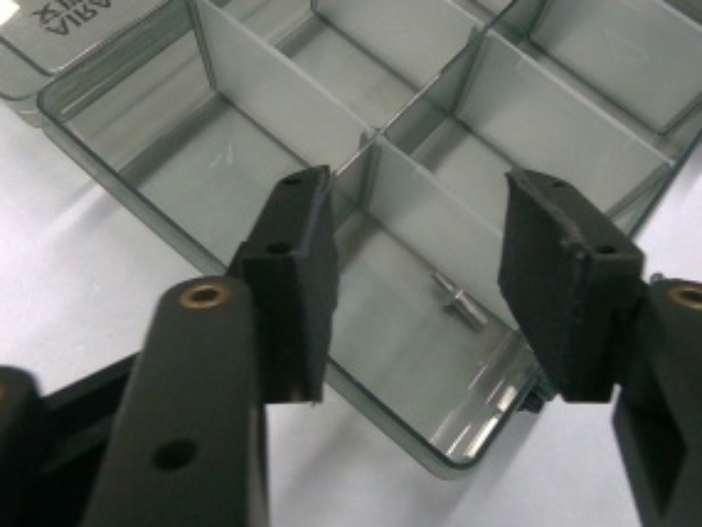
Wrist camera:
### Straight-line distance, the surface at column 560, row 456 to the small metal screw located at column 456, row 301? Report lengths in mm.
Estimated: 53 mm.

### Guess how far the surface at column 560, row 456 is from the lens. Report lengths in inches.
Its depth is about 5.9 in.

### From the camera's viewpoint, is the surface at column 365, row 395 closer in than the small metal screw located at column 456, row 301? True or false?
true

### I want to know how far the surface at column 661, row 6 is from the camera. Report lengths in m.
Approximately 0.153 m.

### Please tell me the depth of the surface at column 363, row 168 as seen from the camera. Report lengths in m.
The surface at column 363, row 168 sits about 0.139 m away.

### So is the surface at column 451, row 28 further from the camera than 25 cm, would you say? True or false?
false

